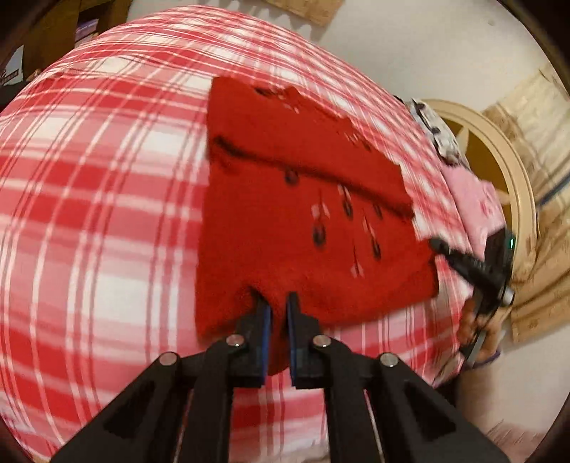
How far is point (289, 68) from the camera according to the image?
441mm

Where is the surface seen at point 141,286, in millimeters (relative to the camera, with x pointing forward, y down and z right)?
(145, 34, -107)

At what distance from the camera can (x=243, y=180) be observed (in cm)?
22.2

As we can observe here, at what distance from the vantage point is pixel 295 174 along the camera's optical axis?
26.3 cm

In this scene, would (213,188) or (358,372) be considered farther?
(213,188)

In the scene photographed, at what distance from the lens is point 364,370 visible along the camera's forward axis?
66 mm

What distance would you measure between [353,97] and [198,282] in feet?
2.40

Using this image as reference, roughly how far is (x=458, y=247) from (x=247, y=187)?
2.307 feet

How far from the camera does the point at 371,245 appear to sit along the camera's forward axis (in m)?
0.28

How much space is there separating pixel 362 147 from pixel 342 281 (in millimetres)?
323

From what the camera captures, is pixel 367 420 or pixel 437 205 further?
pixel 437 205

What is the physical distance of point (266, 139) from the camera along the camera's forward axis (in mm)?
250

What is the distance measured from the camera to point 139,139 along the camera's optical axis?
0.18m

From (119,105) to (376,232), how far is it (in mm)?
404

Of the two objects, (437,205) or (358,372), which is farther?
(437,205)

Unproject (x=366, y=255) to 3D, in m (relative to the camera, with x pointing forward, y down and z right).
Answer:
(0.270, 0.016, 0.116)

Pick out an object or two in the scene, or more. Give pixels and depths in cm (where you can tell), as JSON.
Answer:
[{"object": "red knit sweater", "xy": [295, 213], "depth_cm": 23.8}, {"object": "round cream headboard", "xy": [499, 171]}, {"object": "pink cloth", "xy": [477, 210]}, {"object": "red-and-white plaid bed", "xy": [89, 221]}]

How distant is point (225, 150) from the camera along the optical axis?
219 mm
